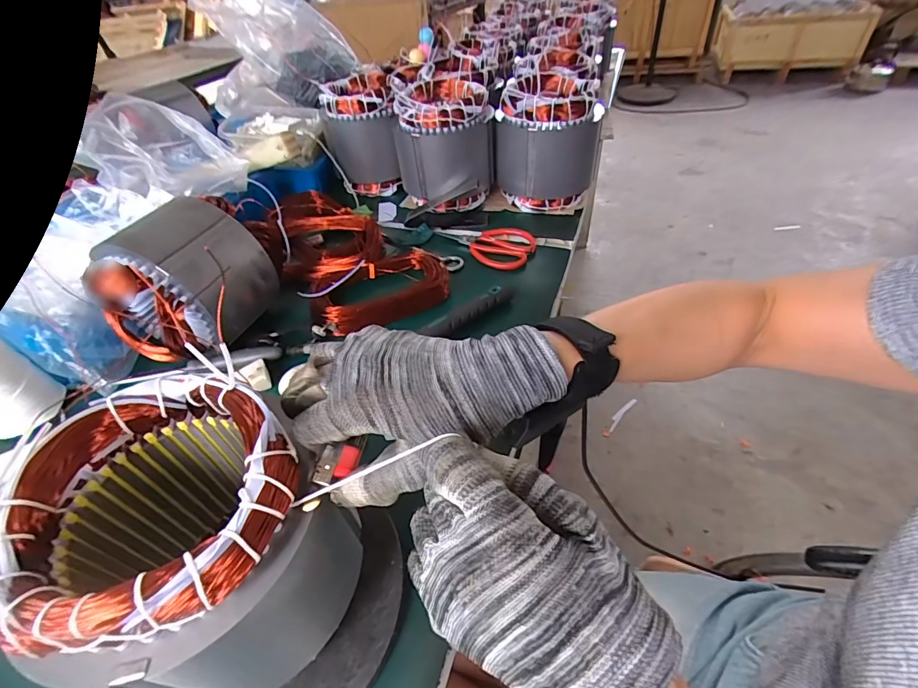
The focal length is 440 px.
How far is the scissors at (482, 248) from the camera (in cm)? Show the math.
Edge pixels: (435, 233), (530, 233)
True size across the view ≈ 14.1 cm
Size in pixels = 530 - 435 = 95 px
Depth = focal length * true size / size in pixels = 440 * 14.1 / 95 = 65.3 cm
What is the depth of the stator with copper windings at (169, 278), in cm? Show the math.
Edge pixels: (112, 329), (253, 235)
True size across the view ≈ 19.2 cm
Size in pixels = sqrt((253 - 112)^2 + (329 - 235)^2) = 169 px
Depth = focal length * true size / size in pixels = 440 * 19.2 / 169 = 50.0 cm
